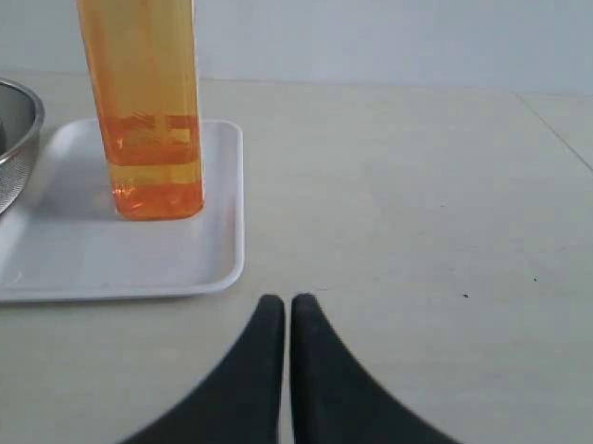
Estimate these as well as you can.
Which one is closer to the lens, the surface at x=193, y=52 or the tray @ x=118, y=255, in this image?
surface at x=193, y=52
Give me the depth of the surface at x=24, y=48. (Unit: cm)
61.4
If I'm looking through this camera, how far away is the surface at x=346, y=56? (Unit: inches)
24.9
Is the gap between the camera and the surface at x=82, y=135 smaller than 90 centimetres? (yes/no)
yes
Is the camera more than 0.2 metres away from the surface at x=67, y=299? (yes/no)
yes
